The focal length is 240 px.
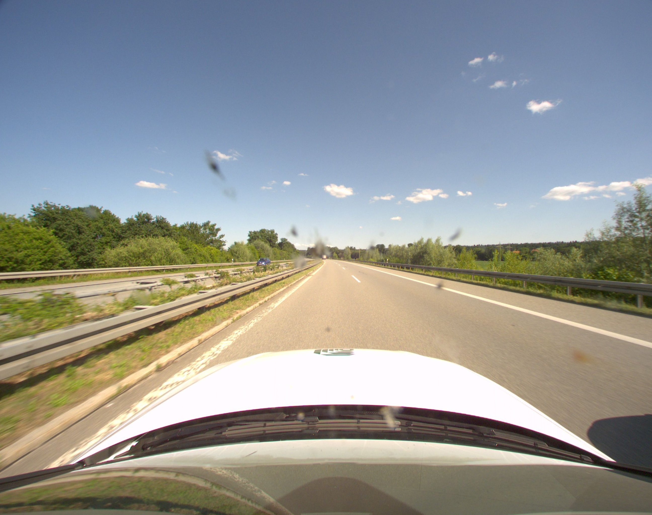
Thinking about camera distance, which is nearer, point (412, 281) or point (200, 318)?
point (200, 318)

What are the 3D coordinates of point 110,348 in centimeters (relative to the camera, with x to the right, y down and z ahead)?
(-341, 141, 378)

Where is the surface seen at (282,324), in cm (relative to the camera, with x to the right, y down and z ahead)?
(-114, 158, 576)

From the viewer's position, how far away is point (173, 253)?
92.3 feet

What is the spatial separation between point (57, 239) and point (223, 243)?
51.1 meters

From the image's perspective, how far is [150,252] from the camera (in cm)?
2709

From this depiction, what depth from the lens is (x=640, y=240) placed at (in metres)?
11.9

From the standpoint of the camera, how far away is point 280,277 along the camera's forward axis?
543 inches

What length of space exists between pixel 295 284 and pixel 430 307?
8.97 metres

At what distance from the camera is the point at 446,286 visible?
12020mm

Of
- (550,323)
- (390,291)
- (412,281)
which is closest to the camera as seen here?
(550,323)

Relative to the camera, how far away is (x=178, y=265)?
28770 mm

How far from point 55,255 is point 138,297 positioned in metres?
19.7

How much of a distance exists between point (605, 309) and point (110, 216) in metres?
68.3

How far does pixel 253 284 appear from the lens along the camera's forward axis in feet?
30.0

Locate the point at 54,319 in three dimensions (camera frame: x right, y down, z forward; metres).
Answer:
(-3.78, 0.86, 3.34)

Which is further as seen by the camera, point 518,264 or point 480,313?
point 518,264

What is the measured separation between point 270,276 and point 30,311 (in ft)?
26.3

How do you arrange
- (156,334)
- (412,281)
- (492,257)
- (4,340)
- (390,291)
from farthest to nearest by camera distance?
(492,257), (412,281), (390,291), (156,334), (4,340)

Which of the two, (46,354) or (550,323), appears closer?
(46,354)

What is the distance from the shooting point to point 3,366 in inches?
87.1

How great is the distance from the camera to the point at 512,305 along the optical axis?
7.59 meters

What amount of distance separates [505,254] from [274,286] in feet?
63.7
